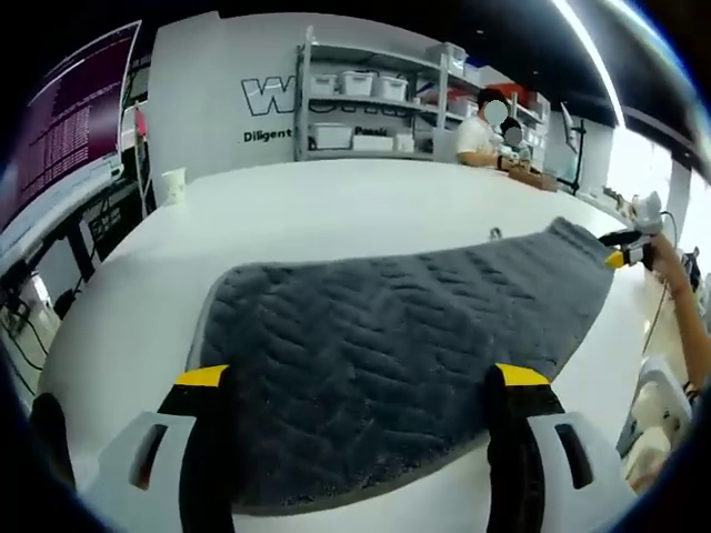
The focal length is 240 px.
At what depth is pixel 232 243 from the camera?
263 millimetres

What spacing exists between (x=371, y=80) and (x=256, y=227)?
2.187m

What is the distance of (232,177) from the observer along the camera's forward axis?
0.705m

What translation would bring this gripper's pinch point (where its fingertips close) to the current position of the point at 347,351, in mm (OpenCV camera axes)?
(-5, 0, 8)

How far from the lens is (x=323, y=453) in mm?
71

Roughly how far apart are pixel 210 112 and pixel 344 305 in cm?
271.8

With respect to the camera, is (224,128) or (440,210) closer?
(440,210)

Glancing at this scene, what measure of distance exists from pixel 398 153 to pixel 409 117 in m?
0.833

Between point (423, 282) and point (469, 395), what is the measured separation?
0.107m

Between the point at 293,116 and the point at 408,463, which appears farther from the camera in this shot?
the point at 293,116

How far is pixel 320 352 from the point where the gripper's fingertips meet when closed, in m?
0.022

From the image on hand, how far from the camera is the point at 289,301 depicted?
0.163 m

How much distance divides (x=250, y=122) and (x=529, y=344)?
2.783m

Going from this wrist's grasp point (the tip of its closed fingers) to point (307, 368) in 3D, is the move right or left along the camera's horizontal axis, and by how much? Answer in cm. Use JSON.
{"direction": "left", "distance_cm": 2.7}

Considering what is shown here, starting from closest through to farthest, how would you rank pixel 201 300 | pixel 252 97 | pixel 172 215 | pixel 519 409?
pixel 519 409, pixel 201 300, pixel 172 215, pixel 252 97

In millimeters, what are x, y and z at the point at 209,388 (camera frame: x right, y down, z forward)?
(-66, 53, 77)

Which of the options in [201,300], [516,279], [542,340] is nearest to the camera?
[542,340]

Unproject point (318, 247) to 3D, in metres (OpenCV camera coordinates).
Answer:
(-0.047, -0.022, 0.259)

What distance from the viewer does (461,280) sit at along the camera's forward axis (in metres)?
0.199

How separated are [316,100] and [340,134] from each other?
529mm

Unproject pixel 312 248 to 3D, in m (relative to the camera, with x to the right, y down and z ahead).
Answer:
(-0.053, -0.020, 0.256)

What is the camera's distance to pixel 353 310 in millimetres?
163

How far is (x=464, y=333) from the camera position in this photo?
145 millimetres

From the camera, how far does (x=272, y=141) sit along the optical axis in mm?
2216

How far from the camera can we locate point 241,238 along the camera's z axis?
277 mm

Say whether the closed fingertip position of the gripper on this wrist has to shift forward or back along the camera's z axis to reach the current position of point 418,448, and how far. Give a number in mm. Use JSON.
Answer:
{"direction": "back", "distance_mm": 46}

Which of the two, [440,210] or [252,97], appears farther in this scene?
[252,97]
